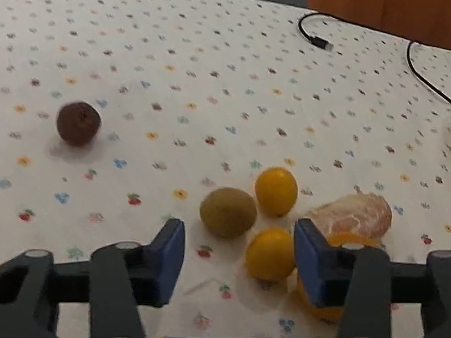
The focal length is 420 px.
[request] What distance is the orange at [275, 184] from the camera at (cm)?
[reply] 22.0
[request] Before I do anything, I need to know how wide the orange at [275, 184] is. In cm, please.
[reply] 2.3
